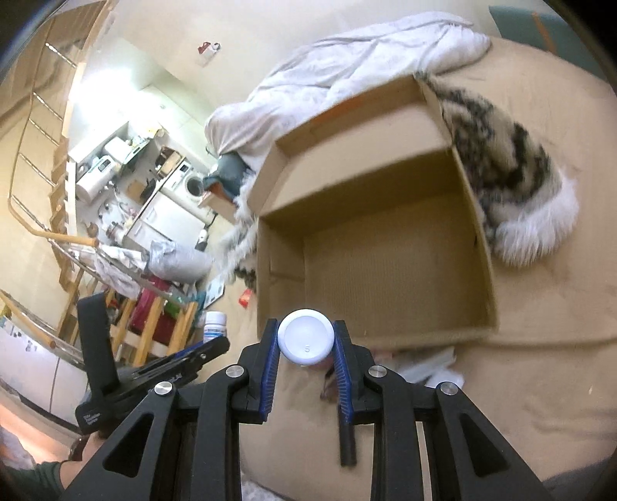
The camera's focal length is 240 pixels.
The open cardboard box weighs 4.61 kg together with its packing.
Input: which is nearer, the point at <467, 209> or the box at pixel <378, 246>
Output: Weighing the point at <467, 209> against the box at pixel <378, 246> for camera distance, the nearer is the point at <467, 209>.
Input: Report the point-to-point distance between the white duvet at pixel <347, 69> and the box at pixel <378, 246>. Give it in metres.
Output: The direct distance between the white duvet at pixel <347, 69> and the box at pixel <378, 246> works out to 1.007 m.
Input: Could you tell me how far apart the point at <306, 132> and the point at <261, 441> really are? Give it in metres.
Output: Straight-line distance, the point at <306, 132> to the point at <261, 441>: 0.541 m.
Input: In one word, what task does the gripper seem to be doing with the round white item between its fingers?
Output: Grasping
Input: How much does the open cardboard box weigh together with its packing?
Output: It weighs 4.61 kg together with its packing.
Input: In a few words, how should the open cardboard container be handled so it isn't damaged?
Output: Gently, without crushing its sides
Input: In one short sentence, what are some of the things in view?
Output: There is an open cardboard box, white bedding, a furry patterned item, a wooden-stepped staircase and a round white object.
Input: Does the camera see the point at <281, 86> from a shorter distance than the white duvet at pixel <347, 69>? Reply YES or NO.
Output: NO.
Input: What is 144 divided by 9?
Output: 144 divided by 9 is 16.
